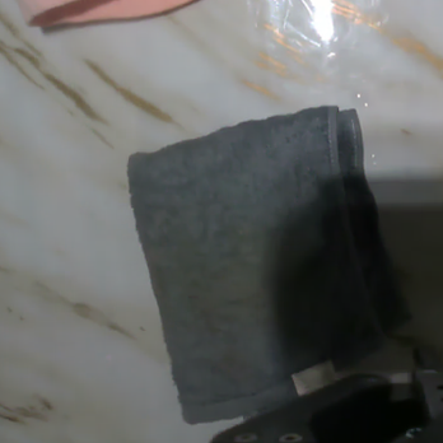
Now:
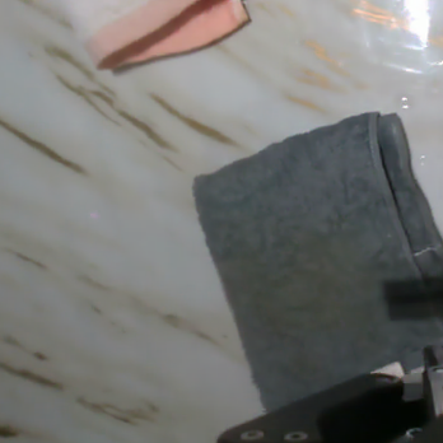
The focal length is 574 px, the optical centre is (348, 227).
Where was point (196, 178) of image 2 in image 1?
[132, 157]
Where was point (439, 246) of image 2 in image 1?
[380, 246]
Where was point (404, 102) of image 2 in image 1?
[359, 99]
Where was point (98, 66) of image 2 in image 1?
[29, 22]
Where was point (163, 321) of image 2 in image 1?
[72, 310]
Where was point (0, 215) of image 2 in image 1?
out of view
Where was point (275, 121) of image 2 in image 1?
[223, 104]
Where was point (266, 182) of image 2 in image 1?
[214, 166]
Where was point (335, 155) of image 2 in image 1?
[290, 145]
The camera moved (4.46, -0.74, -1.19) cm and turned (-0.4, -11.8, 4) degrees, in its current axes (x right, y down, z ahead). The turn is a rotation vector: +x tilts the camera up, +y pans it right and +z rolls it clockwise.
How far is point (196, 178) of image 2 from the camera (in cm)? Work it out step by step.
In image 1: (132, 157)
Lens distortion: small
Corrected for the turn = (132, 157) rotated by (0.4, 11.8, -4) degrees = (255, 167)
Parallax in x = 255 - 196 = 59 px
Pixels from centre = 255 - 348 = -93 px
Depth = (focal length * move right - pixels from centre * move ahead) / parallax = (574 * 4.46 - (-93) * (-1.19)) / 59 = (2560.04 - 110.67) / 59 = 2449.37 / 59 = 41.5 cm
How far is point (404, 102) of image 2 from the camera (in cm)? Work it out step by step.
In image 1: (359, 99)
Lens distortion: small
Corrected for the turn = (359, 99) rotated by (0.4, 11.8, -4) degrees = (470, 87)
Parallax in x = 470 - 404 = 66 px
Pixels from centre = 470 - 348 = 122 px
Depth = (focal length * move right - pixels from centre * move ahead) / parallax = (574 * 4.46 - 122 * (-1.19)) / 66 = (2560.04 - (-145.18)) / 66 = 2705.22 / 66 = 41.0 cm
